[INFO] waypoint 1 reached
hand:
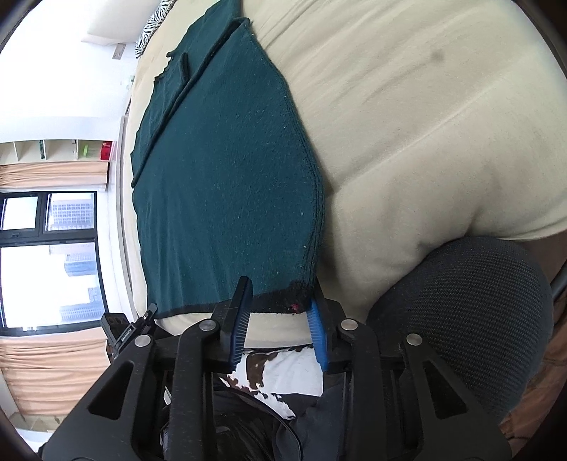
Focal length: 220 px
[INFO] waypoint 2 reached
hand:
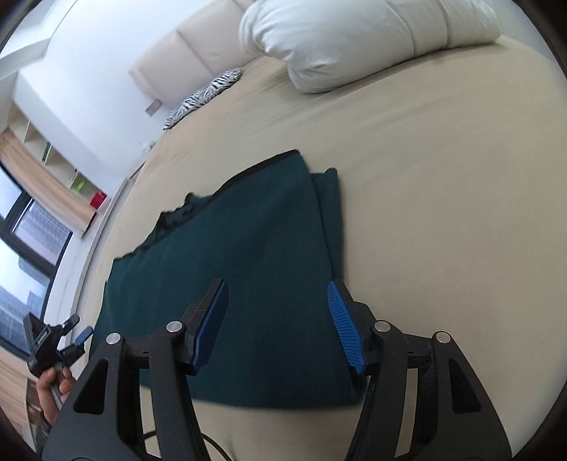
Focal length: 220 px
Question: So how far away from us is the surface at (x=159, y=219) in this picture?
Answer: 37.8 centimeters.

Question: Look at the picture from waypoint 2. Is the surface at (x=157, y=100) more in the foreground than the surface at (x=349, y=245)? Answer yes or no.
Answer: No.

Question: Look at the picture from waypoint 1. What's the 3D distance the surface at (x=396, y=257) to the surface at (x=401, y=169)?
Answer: 5.2 centimeters.

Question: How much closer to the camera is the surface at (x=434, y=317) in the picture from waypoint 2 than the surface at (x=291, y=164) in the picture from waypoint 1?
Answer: 4.9 centimeters.

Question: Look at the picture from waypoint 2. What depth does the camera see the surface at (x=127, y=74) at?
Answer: 113.9 centimeters.

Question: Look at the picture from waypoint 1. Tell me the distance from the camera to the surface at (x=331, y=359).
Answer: 6.4 centimeters.

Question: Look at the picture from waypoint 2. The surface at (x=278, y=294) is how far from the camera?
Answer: 17.4 centimeters.

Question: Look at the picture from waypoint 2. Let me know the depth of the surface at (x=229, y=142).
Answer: 42.3 centimeters.

